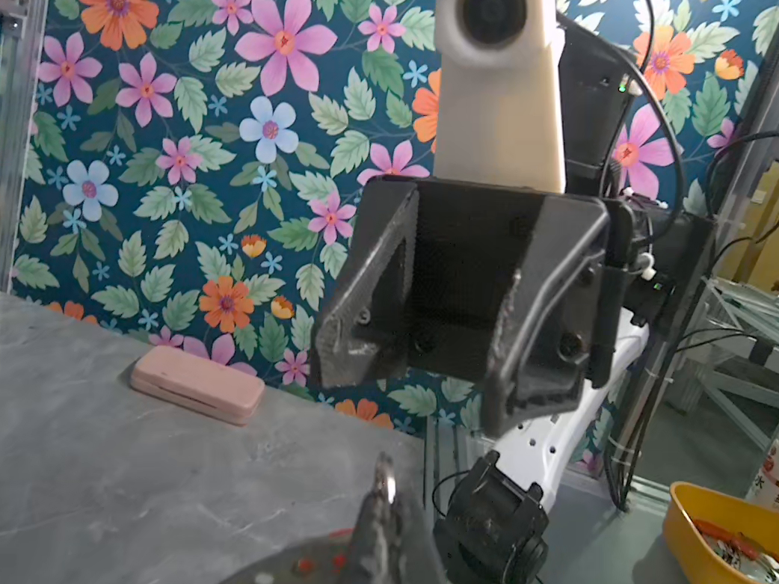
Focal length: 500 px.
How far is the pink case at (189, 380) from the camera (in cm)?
64.7
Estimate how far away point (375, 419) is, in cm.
80.9
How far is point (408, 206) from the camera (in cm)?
17.4
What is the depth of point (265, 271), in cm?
78.5
